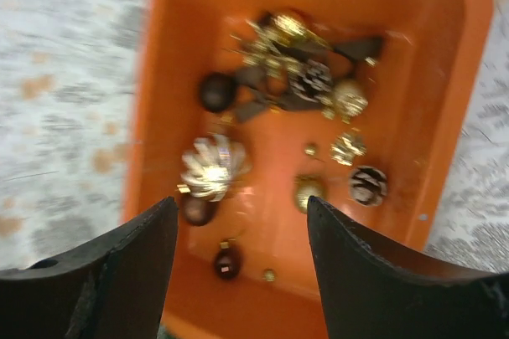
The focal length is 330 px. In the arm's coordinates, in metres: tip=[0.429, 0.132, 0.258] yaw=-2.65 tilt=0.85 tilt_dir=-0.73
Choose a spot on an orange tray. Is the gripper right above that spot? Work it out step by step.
Orange tray: at (429, 6)
Going straight down, the gripper lands at: (318, 164)
Error right in the picture ≈ 0.097 m
Error up in the picture ≈ 0.136 m
Picture right, in the arm's axes = (cos(yaw), sin(yaw)) = (cos(-2.65), sin(-2.65)) = (-0.882, -0.472)
Picture up, in the arm's axes = (-sin(yaw), cos(yaw)) = (0.472, -0.882)
Move = error right × picture right + error up × picture up = 0.097 × (-0.882, -0.472) + 0.136 × (0.472, -0.882) = (-0.021, -0.166) m
New position = tip + move = (0.429, 0.132) + (-0.021, -0.166) = (0.408, -0.034) m
Length of the move = √((-0.021)² + (-0.166)²) = 0.167 m
Lined up (within 0.02 m)? 0.167 ≥ 0.02, so no
